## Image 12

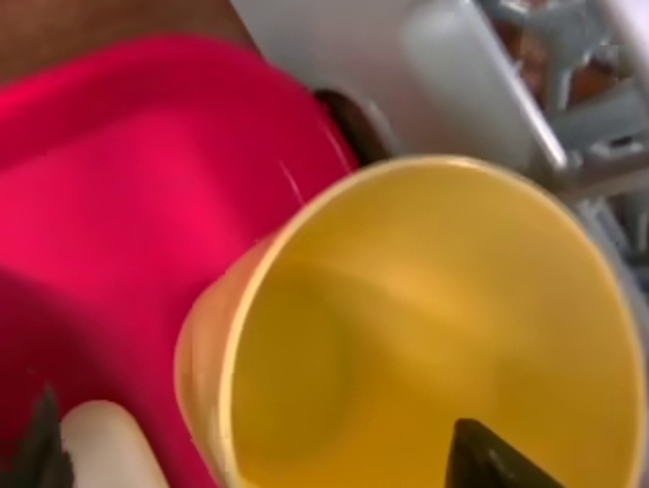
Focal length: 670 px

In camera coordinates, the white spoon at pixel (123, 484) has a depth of 155 mm.
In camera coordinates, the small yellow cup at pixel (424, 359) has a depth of 158 mm.
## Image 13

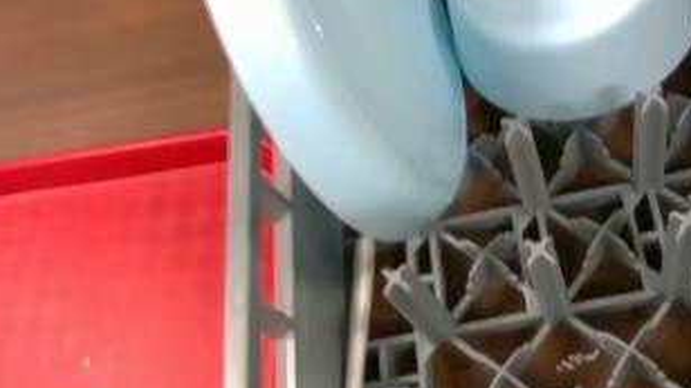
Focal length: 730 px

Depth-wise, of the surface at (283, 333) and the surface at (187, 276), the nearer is the surface at (283, 333).
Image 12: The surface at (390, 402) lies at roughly 164 mm from the camera.
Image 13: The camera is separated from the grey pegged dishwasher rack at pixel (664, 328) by 306 mm.
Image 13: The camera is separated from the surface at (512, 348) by 324 mm.
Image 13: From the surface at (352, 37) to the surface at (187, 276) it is 186 mm.
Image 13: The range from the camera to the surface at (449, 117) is 318 mm.
